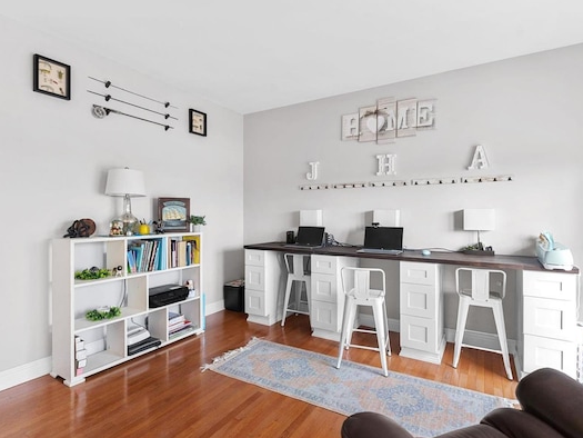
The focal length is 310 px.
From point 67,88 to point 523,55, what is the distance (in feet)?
13.2

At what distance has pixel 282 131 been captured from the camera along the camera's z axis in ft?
13.8

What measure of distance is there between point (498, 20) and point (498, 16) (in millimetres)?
57

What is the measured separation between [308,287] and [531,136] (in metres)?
2.64

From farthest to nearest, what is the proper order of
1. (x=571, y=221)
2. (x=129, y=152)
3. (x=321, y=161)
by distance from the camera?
(x=321, y=161)
(x=129, y=152)
(x=571, y=221)

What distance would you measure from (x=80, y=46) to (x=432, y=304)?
377cm

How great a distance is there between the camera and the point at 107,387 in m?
2.39

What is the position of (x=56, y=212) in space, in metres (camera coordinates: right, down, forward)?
(-1.93, -0.05, 2.68)

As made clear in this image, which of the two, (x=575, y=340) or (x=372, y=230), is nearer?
(x=575, y=340)

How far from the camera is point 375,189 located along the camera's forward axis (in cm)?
350

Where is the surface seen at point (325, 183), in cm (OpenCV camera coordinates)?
(44, -43, 386)

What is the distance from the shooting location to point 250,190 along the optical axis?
4508 mm

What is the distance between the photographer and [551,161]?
2629 mm

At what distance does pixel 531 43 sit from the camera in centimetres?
256

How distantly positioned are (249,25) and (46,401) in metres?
3.08

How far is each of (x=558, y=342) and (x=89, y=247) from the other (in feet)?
12.6

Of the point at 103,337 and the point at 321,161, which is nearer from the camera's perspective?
the point at 103,337

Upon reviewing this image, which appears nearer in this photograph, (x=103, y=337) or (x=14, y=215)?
(x=14, y=215)

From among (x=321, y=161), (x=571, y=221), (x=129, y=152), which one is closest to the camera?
(x=571, y=221)

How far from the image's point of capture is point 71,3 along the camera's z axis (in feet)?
7.45

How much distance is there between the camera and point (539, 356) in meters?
2.22

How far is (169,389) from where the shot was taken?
2336mm

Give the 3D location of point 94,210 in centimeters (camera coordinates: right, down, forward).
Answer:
(-177, -7, 292)
